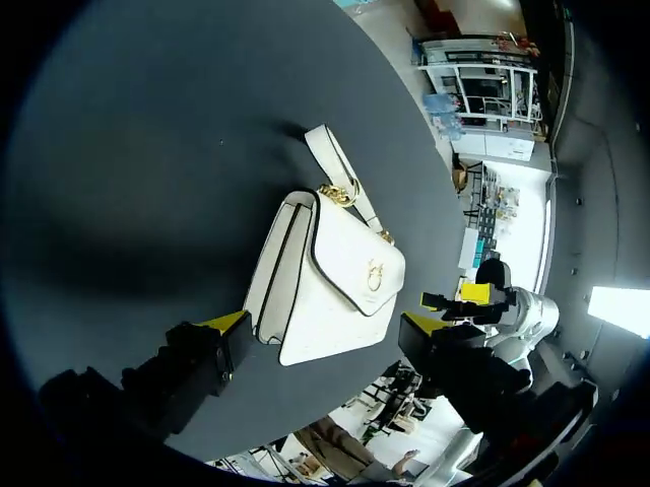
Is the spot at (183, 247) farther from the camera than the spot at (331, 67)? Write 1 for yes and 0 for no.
0
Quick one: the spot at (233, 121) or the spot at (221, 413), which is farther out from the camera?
The spot at (221, 413).
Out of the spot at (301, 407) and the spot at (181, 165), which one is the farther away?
The spot at (301, 407).
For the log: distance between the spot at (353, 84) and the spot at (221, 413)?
43.4 cm.
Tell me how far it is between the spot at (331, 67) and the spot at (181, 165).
20.3 cm.
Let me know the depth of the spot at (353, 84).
22.7 cm.
